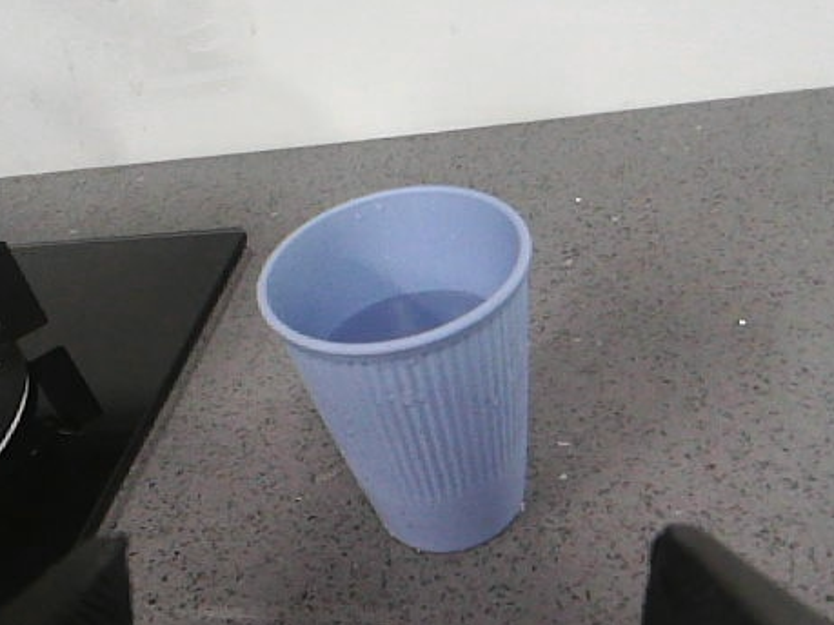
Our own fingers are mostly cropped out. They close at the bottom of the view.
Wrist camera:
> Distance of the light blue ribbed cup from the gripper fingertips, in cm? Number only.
20.0
